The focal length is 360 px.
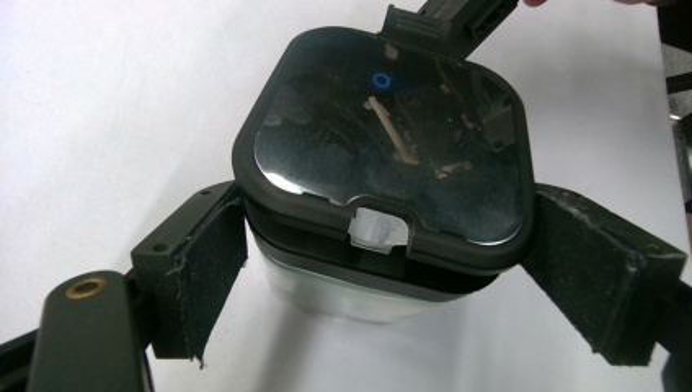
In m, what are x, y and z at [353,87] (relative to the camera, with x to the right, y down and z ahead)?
(0.002, -0.028, 0.092)

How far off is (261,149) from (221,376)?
111 mm

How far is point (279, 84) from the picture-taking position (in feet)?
0.30

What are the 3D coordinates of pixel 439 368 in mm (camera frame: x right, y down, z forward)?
(42, 76, 156)

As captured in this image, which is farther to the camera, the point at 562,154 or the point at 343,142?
the point at 562,154

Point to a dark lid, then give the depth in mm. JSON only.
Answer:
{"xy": [384, 139], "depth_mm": 86}

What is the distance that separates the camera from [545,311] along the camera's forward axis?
173 millimetres

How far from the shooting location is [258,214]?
81 millimetres

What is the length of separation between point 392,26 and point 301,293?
0.10 meters

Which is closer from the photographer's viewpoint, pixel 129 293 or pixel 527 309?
pixel 129 293

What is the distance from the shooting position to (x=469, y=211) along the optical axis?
80mm

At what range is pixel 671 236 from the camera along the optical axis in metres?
0.20

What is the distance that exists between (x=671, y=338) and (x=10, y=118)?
27.0 centimetres

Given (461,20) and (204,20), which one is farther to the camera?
(204,20)

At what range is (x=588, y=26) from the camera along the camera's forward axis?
0.859ft

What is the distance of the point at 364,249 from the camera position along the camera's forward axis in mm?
79

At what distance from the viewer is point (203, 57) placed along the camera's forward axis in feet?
0.70

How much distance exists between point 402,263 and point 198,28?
216mm
